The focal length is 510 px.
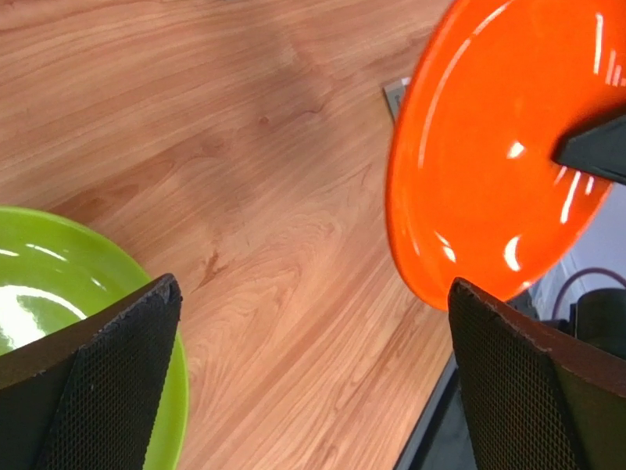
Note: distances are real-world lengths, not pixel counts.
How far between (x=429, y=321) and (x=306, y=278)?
0.514ft

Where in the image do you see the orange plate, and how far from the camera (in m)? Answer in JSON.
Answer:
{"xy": [512, 116], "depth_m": 0.201}

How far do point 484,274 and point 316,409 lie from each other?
0.534 feet

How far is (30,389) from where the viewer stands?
0.074 m

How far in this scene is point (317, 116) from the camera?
1.262 ft

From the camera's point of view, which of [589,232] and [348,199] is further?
[589,232]

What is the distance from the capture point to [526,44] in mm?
183

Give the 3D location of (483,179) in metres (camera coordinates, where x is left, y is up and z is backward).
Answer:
(-0.069, 0.022, -0.203)

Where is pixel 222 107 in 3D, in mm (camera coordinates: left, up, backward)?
(57, 80, -316)

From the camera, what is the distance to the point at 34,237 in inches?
7.88

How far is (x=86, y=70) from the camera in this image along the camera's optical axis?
254mm

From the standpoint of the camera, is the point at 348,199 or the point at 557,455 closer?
the point at 557,455

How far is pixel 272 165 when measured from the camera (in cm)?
34.0

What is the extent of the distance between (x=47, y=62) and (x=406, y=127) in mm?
184

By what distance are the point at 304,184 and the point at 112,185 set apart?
0.142 meters

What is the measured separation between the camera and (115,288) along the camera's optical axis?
223 millimetres

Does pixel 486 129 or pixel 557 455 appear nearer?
pixel 557 455

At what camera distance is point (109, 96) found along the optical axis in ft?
0.857
